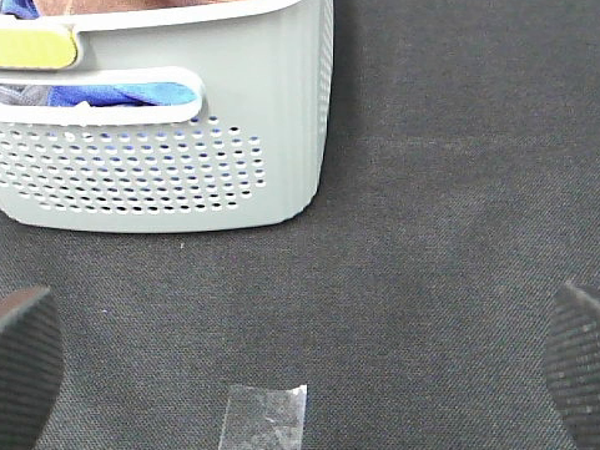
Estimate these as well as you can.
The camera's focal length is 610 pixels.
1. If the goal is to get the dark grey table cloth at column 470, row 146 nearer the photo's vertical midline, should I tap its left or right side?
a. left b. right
b. right
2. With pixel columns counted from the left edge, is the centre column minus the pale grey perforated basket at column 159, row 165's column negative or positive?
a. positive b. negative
a. positive
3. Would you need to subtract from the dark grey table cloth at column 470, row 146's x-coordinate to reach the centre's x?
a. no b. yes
b. yes
